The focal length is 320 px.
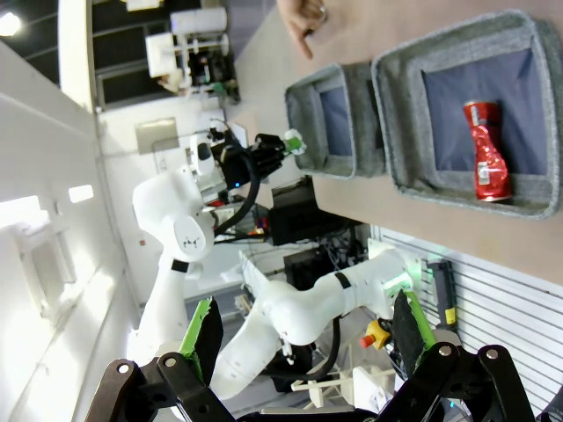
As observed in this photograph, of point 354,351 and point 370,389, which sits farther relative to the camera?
point 354,351

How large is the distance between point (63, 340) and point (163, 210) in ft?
8.106

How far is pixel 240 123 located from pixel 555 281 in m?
1.969

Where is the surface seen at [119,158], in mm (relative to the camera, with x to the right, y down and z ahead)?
(-2950, -1120, 5359)

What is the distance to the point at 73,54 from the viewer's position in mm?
4361

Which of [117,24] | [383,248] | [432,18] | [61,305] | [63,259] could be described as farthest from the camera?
[117,24]

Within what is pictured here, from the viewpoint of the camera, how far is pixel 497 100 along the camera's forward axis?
332 millimetres

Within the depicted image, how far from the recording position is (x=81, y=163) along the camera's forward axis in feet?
12.846

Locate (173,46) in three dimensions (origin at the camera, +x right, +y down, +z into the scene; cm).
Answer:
(-175.6, -287.5, 461.2)

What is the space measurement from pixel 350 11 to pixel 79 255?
363.1cm

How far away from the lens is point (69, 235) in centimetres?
295.6

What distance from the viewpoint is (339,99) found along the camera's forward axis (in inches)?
27.36

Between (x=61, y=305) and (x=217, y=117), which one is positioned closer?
(x=61, y=305)

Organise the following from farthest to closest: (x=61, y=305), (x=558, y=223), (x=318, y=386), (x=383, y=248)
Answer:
(x=61, y=305), (x=318, y=386), (x=383, y=248), (x=558, y=223)

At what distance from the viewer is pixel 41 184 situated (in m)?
2.497

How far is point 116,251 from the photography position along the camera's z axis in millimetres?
4949

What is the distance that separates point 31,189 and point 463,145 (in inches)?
120.94

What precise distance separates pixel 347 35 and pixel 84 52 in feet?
19.304

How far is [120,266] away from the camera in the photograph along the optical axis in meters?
4.922

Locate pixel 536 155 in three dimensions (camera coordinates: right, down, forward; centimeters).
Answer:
(31.1, -7.8, 29.7)

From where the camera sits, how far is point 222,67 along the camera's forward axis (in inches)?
192.35

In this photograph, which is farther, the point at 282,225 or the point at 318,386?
the point at 318,386

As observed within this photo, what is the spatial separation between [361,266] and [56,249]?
113.70 inches
